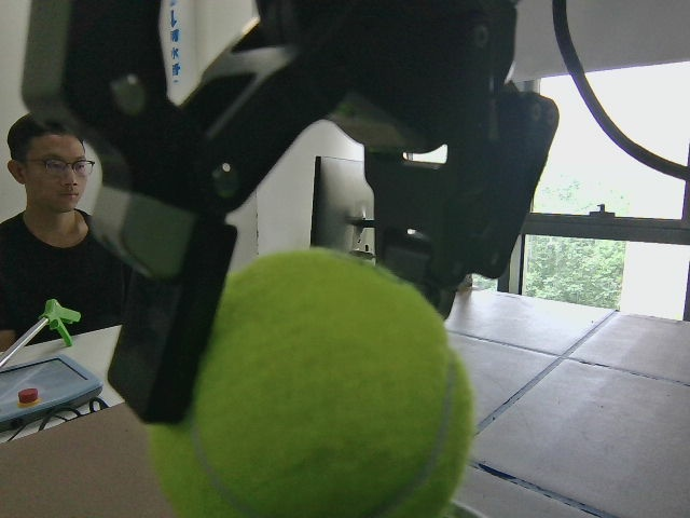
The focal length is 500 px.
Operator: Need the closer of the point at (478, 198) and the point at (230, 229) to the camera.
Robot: The point at (230, 229), by the look of it.
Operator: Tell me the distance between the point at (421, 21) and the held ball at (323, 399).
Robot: About 9.9 cm, straight-line.
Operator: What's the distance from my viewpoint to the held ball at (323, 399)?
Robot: 11.6 cm from the camera.
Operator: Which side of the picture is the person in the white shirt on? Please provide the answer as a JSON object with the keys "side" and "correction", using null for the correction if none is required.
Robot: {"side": "left", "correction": "The person's shirt is black, not white."}
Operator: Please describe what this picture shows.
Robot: A black robotic gripper holds a yellow-green tennis ball close to the camera in an indoor room, with a person wearing glasses seated on the left and a window on the right.
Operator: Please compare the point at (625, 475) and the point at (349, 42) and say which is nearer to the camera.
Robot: It's the point at (349, 42).
